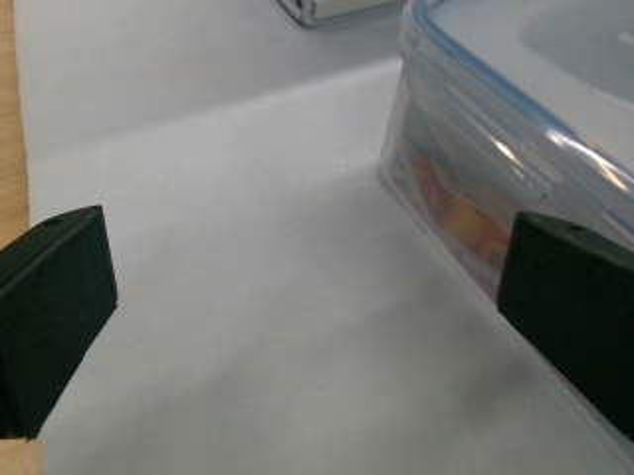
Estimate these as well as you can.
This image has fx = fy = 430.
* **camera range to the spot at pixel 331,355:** 5 in
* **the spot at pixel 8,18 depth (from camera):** 9 in
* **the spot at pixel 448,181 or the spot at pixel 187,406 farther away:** the spot at pixel 448,181
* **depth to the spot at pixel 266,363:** 5 in
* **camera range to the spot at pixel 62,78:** 8 in
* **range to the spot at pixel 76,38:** 9 in
